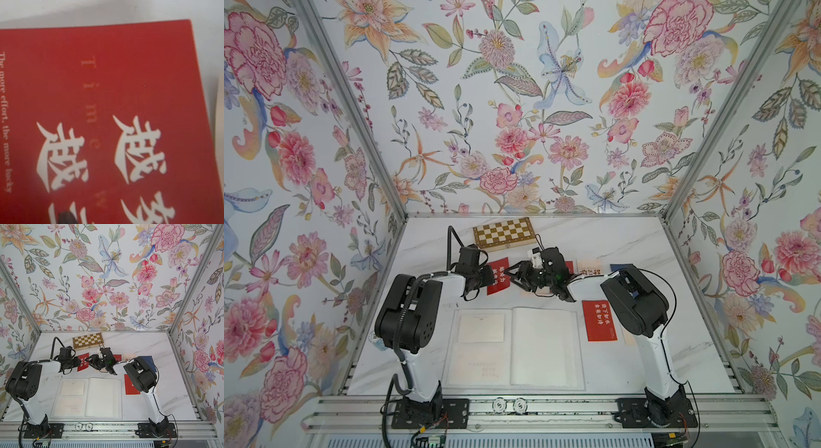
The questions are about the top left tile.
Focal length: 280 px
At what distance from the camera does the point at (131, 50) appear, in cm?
12.0 cm

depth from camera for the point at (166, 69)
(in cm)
12.7 cm

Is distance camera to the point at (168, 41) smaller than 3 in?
no

